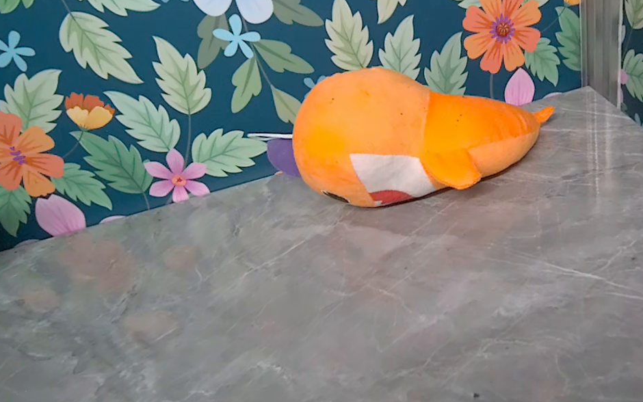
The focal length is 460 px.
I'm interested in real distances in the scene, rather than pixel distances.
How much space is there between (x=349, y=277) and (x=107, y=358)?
0.543 ft

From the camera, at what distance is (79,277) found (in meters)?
0.46

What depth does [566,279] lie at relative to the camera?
0.26 meters

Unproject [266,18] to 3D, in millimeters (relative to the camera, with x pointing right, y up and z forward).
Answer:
(-44, 157, 450)

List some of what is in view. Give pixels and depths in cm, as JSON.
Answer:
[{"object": "plush toy", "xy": [397, 137], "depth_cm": 32.1}]

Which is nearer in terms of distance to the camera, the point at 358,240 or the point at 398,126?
the point at 398,126

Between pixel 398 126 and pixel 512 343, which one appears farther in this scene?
pixel 398 126

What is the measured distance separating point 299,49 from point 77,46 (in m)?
0.19

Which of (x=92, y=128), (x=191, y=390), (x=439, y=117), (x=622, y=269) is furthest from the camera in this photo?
(x=92, y=128)

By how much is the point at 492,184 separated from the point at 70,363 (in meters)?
0.32

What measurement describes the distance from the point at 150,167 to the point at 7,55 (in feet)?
0.45

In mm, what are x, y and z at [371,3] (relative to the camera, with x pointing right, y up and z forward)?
(50, 173, 428)

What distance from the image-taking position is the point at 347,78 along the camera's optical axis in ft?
1.15

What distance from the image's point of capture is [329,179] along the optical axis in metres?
0.35

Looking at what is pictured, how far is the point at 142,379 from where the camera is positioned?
33.0cm

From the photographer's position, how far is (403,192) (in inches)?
13.68

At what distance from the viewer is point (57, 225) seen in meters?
0.58

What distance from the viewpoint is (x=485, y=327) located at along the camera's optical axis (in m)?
0.26
